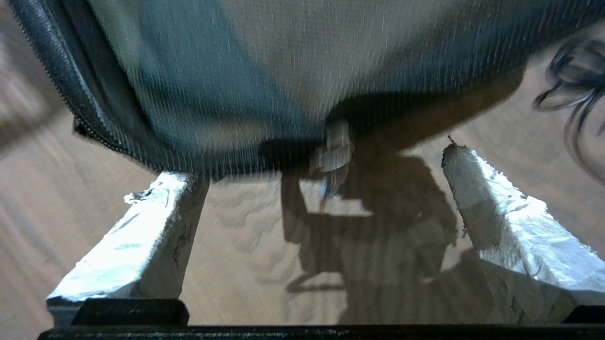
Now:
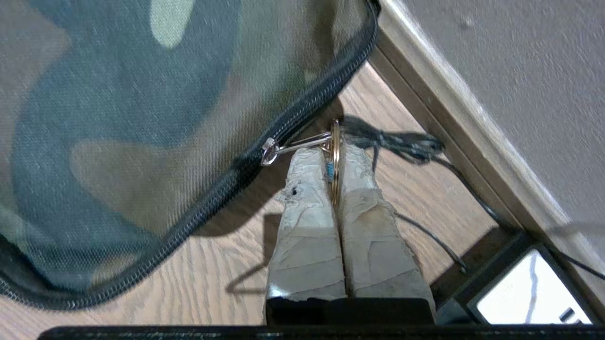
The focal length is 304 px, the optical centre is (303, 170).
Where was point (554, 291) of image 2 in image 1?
out of view
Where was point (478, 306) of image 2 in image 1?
out of view
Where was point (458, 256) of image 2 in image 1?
out of view
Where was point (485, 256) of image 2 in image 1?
out of view
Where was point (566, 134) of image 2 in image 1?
out of view
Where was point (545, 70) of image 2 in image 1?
out of view
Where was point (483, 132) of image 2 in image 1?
out of view
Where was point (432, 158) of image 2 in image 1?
out of view
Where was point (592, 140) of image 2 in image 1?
out of view
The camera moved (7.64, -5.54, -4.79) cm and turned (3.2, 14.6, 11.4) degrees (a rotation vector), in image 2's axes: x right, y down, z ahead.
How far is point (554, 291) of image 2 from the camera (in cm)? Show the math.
Match in image 1: out of view, so can't triangulate
Depth by eye ≈ 27.5 cm
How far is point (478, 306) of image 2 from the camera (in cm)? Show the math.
Match in image 1: out of view, so can't triangulate
Depth by eye ≈ 26.9 cm
